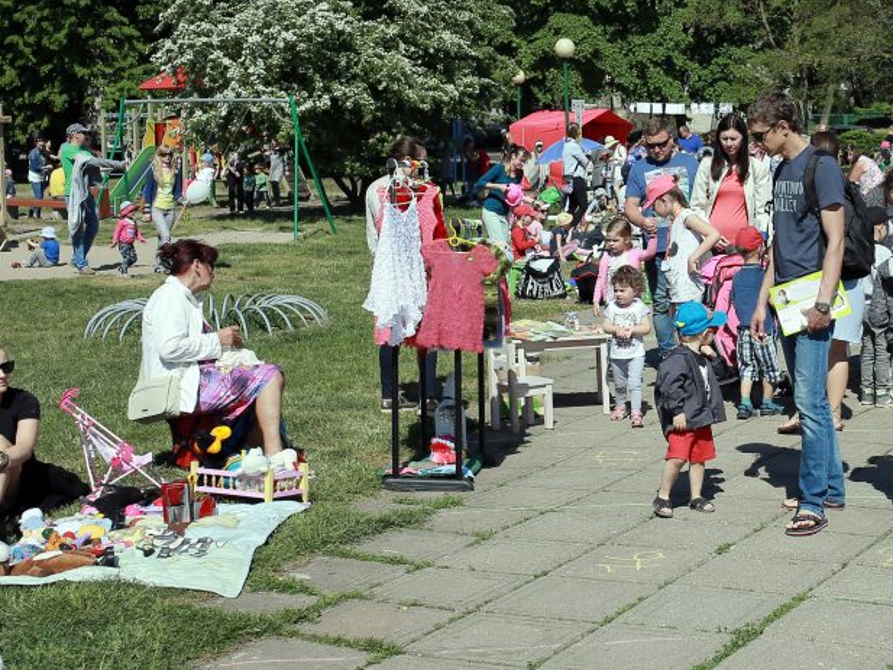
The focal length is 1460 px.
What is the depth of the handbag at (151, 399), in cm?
794.5
